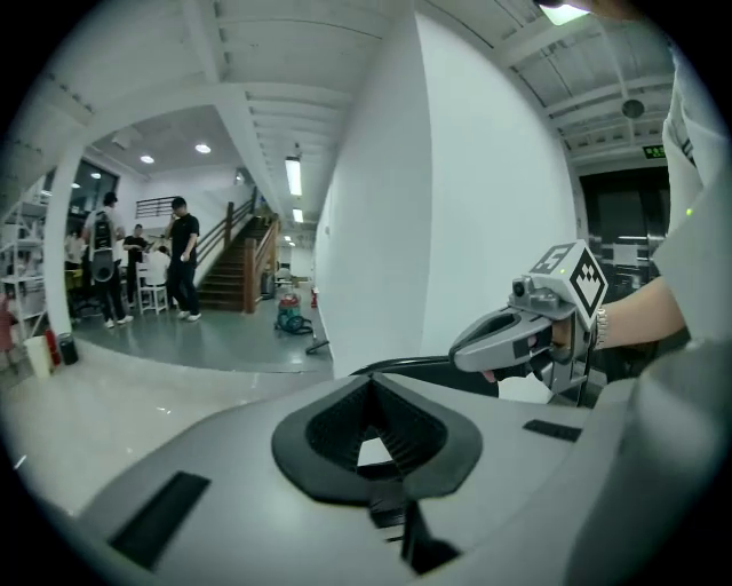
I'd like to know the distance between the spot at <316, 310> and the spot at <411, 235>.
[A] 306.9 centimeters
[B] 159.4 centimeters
[A]
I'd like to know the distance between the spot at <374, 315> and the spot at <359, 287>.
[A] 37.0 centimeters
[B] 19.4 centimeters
[B]
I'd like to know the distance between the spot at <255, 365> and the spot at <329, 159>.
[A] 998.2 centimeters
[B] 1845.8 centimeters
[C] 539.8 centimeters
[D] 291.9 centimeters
[D]
